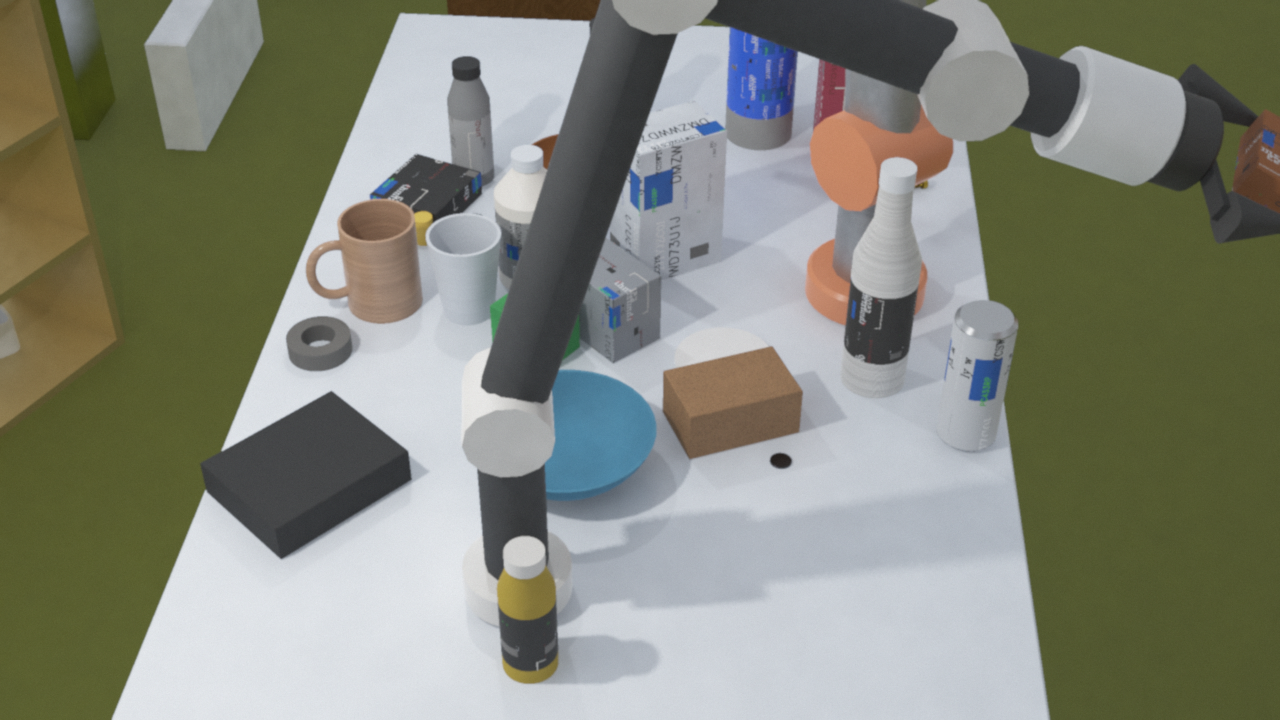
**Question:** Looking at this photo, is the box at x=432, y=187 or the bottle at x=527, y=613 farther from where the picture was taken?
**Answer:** The box, I'd say.

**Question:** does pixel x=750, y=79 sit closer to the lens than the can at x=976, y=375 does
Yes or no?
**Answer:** No.

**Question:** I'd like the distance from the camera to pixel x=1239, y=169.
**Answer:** Approximately 1.10 meters.

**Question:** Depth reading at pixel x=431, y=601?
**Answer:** I'd say 1.29 meters.

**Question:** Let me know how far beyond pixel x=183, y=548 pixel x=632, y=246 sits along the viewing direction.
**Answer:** Roughly 0.26 meters.

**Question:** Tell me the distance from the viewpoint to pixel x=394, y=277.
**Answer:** The depth is 1.53 meters.

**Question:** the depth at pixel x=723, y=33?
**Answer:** About 2.02 meters from the camera.

